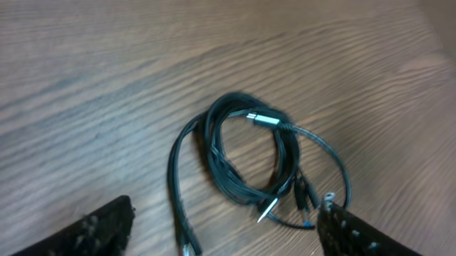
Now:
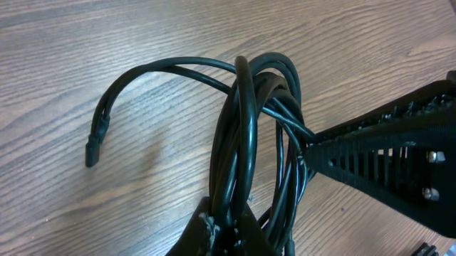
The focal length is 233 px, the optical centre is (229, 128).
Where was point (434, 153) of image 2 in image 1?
moved
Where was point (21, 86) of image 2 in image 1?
out of view
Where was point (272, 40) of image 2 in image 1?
[245, 50]
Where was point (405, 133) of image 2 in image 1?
moved
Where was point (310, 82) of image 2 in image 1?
[297, 101]
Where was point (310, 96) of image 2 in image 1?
[299, 117]
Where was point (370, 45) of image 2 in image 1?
[357, 61]
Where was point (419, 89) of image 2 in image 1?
moved
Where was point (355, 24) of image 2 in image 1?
[337, 38]
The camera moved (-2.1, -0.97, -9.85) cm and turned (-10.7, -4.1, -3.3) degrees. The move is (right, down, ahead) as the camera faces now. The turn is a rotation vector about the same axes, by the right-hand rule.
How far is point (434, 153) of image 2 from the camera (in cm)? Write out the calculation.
Same point in image 1: it moved, so can't triangulate
Estimated depth ≈ 10.4 cm
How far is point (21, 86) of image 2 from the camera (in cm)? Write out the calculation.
Same point in image 1: out of view, so can't triangulate
Estimated depth ≈ 24.4 cm
